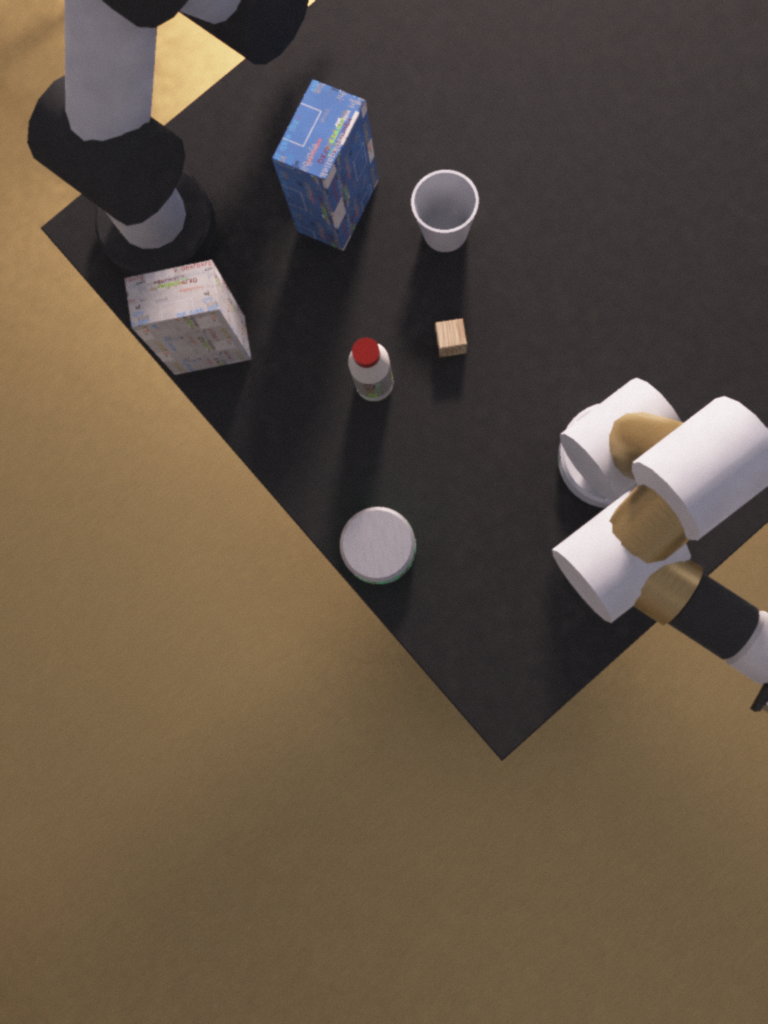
[INFO] point-to-point distance the box located at (327, 164)–the cube located at (451, 337): 23.9 cm
[INFO] camera depth of point (407, 546): 110.6 cm
[INFO] the cup located at (445, 208) camera depth: 119.6 cm
[INFO] depth to the box located at (327, 164): 103.8 cm
[INFO] distance from camera to the cube located at (451, 337): 114.6 cm
[INFO] farthest of point (753, 678) and point (180, 103): point (180, 103)
